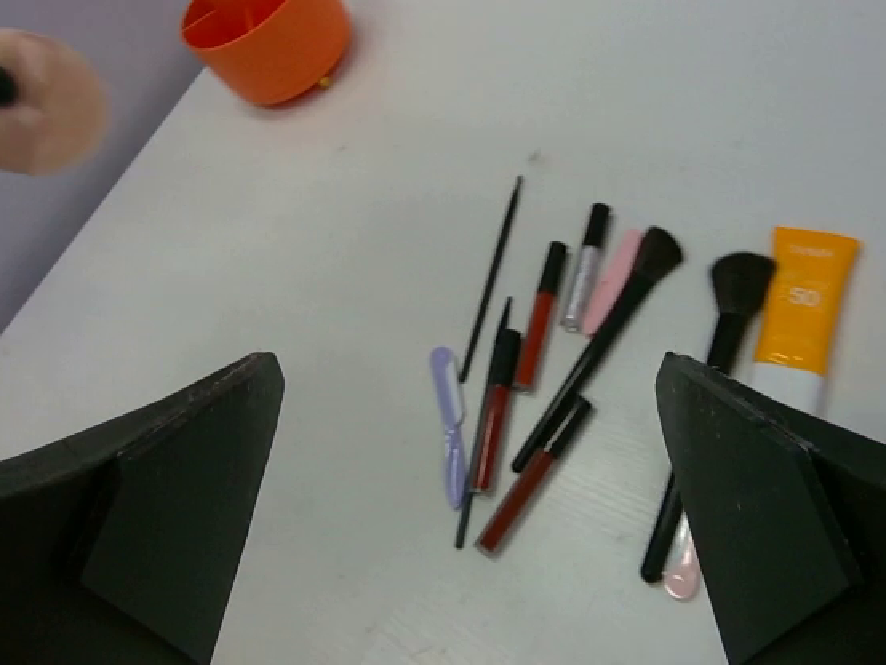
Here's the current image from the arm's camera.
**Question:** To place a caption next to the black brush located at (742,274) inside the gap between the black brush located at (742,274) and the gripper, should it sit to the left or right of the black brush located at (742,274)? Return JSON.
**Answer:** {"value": "left"}

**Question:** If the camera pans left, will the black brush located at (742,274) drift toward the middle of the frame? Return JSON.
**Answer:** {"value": "no"}

